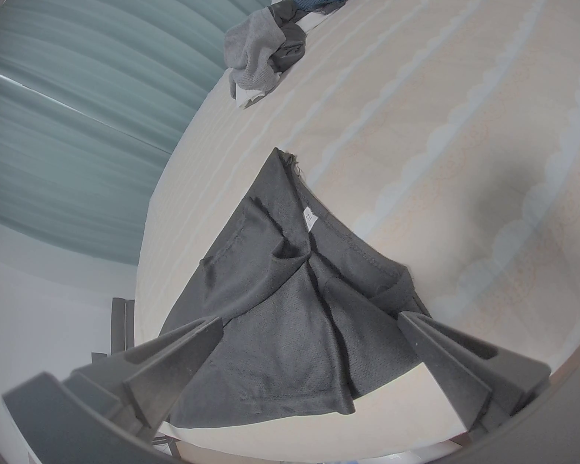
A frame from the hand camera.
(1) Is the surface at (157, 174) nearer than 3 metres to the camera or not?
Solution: Yes
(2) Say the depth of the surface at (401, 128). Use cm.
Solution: Approximately 12.5 centimetres
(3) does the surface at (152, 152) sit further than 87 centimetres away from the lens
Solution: Yes
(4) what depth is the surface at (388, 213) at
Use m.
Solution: Approximately 0.121 metres
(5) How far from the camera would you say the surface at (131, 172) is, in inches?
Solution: Approximately 52.9 inches
